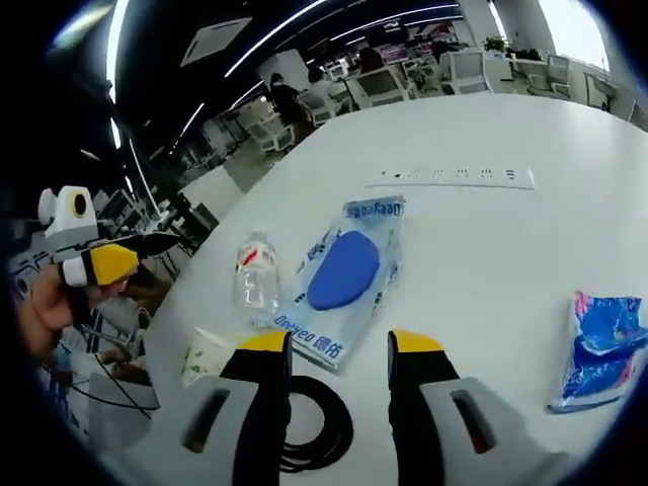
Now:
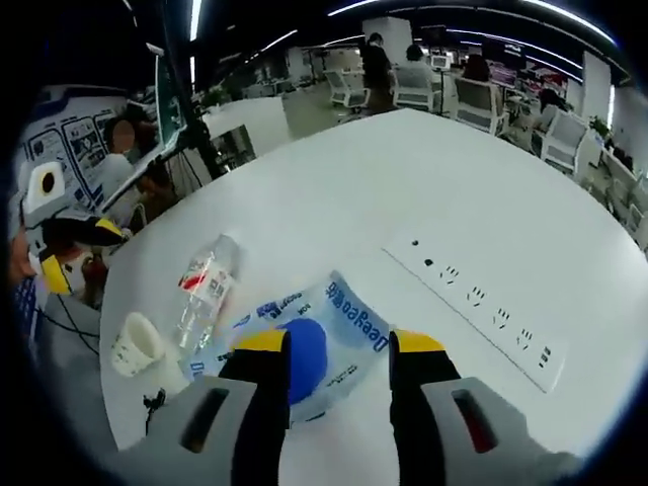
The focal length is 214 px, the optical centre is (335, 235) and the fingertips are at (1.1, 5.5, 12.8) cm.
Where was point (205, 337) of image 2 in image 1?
[275, 298]
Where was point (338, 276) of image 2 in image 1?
[348, 203]
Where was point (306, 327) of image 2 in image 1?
[347, 237]
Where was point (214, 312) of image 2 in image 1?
[274, 277]
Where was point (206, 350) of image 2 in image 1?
[281, 306]
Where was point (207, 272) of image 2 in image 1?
[257, 248]
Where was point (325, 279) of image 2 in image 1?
[341, 213]
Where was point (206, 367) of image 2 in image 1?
[288, 316]
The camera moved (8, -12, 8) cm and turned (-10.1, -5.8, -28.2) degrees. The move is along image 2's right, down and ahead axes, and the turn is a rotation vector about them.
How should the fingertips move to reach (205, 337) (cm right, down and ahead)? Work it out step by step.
In image 1: (275, 298)
Lens distortion: too large to triangulate
Depth ≈ 19.0 cm
Right of the camera ≈ -14.9 cm
Down from the camera ≈ 11.7 cm
Offset = (right, down, depth) − fingertips = (-14.9, 11.7, 19.0) − (1.1, 5.5, 12.8) = (-16.0, 6.2, 6.2) cm
Would the fingertips close on that exact spot? no
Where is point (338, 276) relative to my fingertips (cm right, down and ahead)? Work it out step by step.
In image 1: (348, 203)
Lens distortion: small
Corrected for the turn = (348, 203) rotated by (10.1, 5.8, 28.2) degrees = (394, 180)
Shift in y = 180 − 276 = -96 px
Pixels from centre = 180 − 235 = -55 px
Depth = (focal length × move down − pixels from centre × move ahead) ÷ shift = (214 × (-12) − (-55) × 8) ÷ (-96) = (-2568 − (-440)) ÷ (-96) = -2128 ÷ (-96) = 22.2 cm
Right of the camera = (x − centre x) × depth ÷ focal length = (338 − 335) × 22.2 ÷ 214 = 0.3 cm
Down from the camera = (y − centre y) × depth ÷ focal length = (276 − 235) × 22.2 ÷ 214 = 4.3 cm
Offset = (right, down, depth) − fingertips = (0.3, 4.3, 22.2) − (1.1, 5.5, 12.8) = (-0.8, -1.2, 9.4) cm
Would the fingertips close on that exact spot? no
